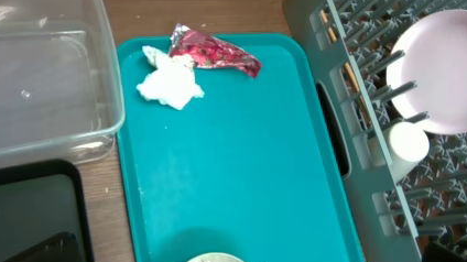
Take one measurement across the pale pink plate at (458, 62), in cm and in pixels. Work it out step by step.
Physical size ≈ 18.1 cm
Edge pixels: (452, 10), (452, 133)
Size in pixels = 133 − 10 = 123 px
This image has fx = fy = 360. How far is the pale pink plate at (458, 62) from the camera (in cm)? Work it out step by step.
Depth = focal length × physical size / size in pixels = 360 × 18.1 / 123 = 53.0 cm
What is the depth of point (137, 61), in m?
0.490
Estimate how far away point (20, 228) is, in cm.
38.9
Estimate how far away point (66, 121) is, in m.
0.439
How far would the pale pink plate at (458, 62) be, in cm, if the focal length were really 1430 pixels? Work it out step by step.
Depth = focal length × physical size / size in pixels = 1430 × 18.1 / 123 = 210.4 cm
